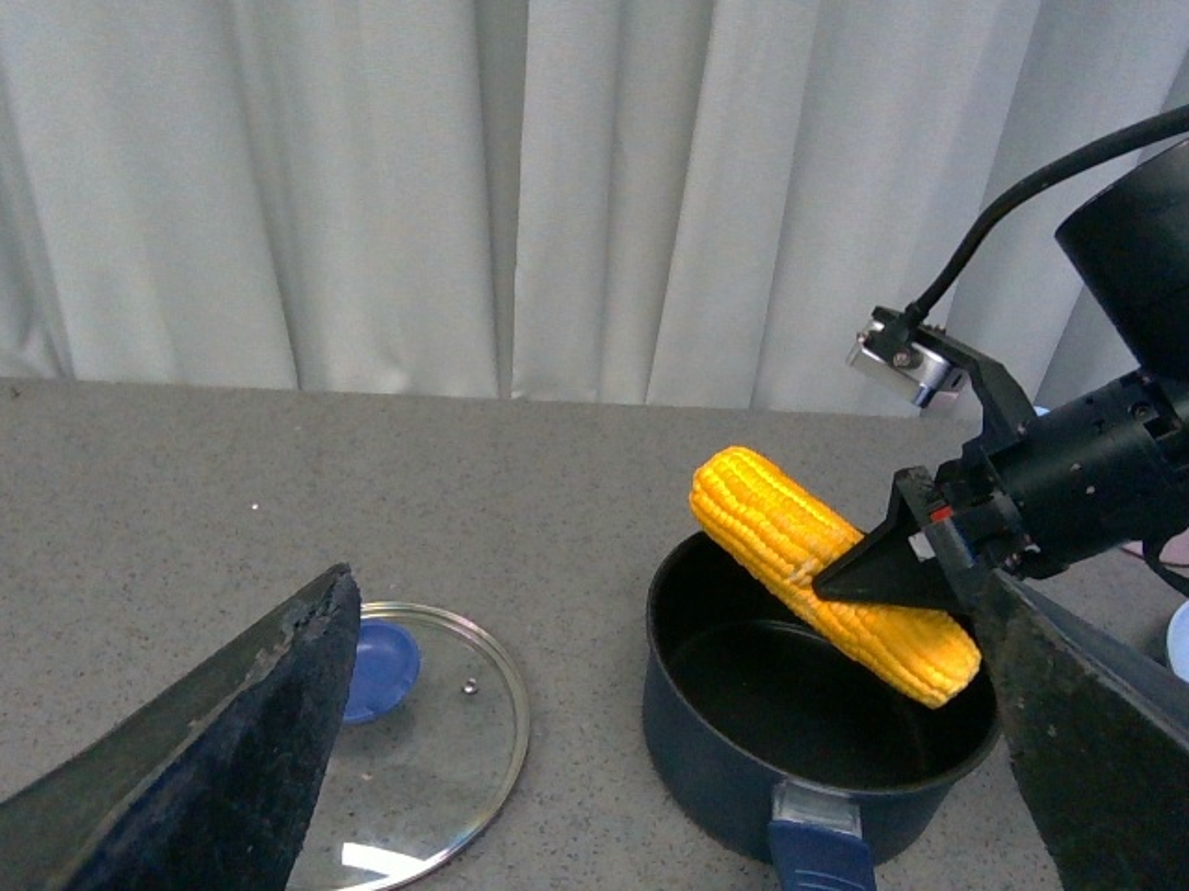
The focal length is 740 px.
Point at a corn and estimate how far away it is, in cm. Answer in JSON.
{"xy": [762, 518], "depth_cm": 34.4}
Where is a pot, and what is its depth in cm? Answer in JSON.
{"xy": [773, 784], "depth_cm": 30.2}
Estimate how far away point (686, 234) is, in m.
0.590
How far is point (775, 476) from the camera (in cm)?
36.1
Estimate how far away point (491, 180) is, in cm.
59.5
